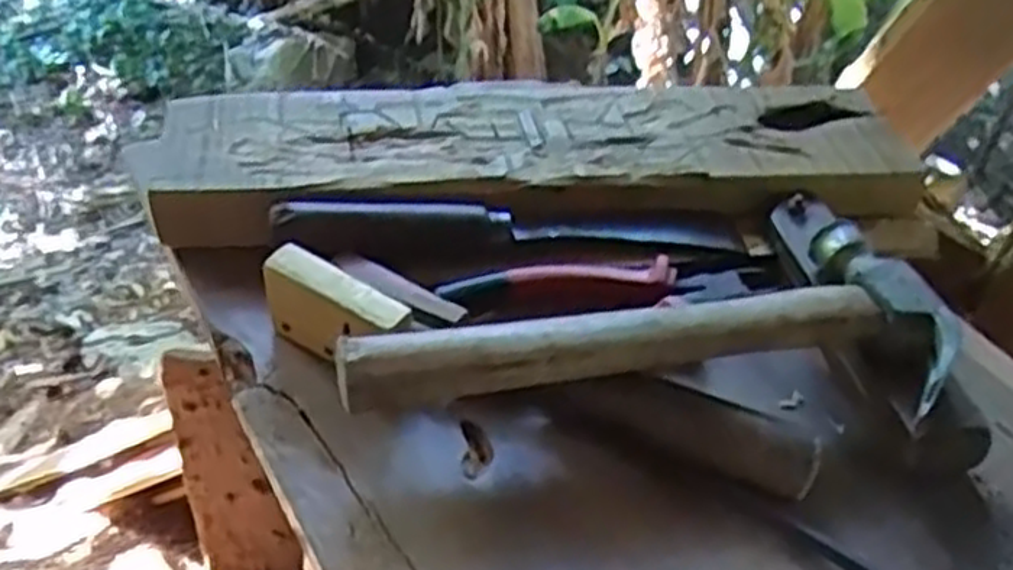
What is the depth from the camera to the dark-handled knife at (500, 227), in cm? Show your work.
Opposite edges: (273, 227), (736, 230)
Physical size across the line of sight ≈ 25.8 cm
Size in the image = sqrt((736 - 273)^2 + (230 - 227)^2) = 463 px
Focal length ≈ 960 px
Distance from the camera = focal length * physical size / size in the image = 960 * 25.8 / 463 = 53.5 cm
